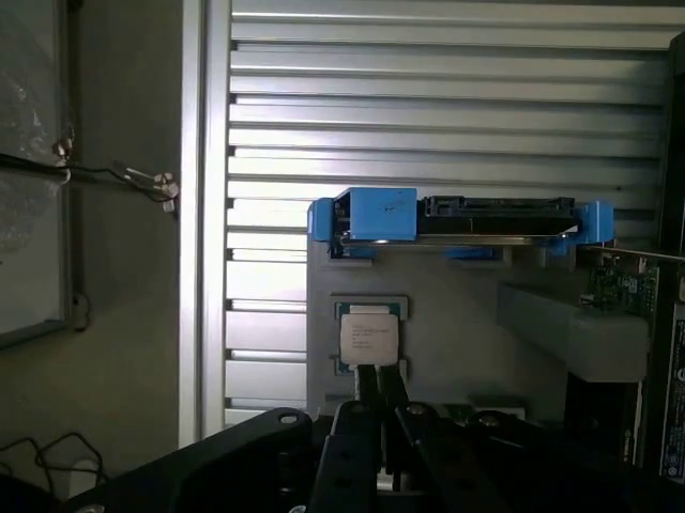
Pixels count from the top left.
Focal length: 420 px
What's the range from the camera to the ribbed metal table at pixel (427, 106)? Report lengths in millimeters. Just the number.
318

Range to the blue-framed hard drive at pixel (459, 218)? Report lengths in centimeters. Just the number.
16.7

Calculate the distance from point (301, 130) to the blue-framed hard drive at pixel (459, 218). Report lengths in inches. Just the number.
7.5

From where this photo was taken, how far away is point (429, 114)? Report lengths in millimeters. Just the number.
318

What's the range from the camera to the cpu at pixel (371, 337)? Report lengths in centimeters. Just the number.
30.6

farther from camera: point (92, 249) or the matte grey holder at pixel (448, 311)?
point (92, 249)

